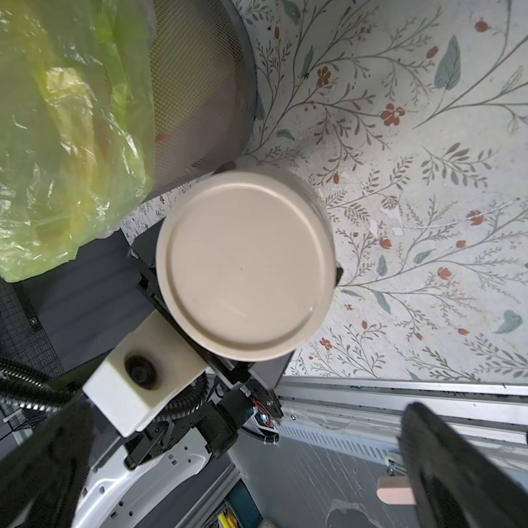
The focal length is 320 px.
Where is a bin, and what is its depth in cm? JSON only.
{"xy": [202, 61], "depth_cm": 31.2}
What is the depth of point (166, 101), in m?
0.286
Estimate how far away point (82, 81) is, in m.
0.203
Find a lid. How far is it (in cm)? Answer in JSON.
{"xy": [245, 265], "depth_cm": 13.5}
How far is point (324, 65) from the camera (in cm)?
30.0
